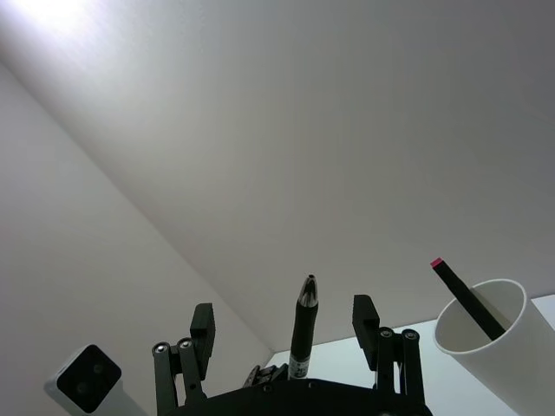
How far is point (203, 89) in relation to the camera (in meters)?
0.551

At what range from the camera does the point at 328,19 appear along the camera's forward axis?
1.259ft

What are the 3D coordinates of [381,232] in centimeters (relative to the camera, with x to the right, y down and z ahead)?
(16.2, 3.7, 51.7)

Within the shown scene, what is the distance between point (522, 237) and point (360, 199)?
203 mm

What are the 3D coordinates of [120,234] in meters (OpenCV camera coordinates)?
(-0.352, 0.060, 0.774)

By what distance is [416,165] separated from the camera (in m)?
0.423

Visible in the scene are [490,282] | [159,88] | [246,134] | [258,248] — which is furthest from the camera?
[258,248]

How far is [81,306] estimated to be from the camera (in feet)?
2.169

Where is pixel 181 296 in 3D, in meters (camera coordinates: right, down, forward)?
(-0.219, 0.208, 0.801)

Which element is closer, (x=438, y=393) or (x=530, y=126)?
(x=530, y=126)

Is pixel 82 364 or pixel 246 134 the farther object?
pixel 246 134

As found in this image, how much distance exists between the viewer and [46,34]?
70.5 centimetres

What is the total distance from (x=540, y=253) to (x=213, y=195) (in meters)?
0.533

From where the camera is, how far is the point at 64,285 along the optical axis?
2.161ft

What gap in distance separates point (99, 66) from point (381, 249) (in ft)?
2.064

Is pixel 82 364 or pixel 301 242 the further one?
pixel 301 242

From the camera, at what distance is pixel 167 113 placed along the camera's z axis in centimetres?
62.7

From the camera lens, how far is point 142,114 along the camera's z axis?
676 millimetres

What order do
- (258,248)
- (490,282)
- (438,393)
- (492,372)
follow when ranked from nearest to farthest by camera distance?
(492,372)
(490,282)
(438,393)
(258,248)

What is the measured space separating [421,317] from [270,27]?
49.8 centimetres

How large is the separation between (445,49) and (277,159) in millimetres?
284

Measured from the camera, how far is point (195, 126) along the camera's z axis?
2.001 feet

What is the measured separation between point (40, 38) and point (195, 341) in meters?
0.856
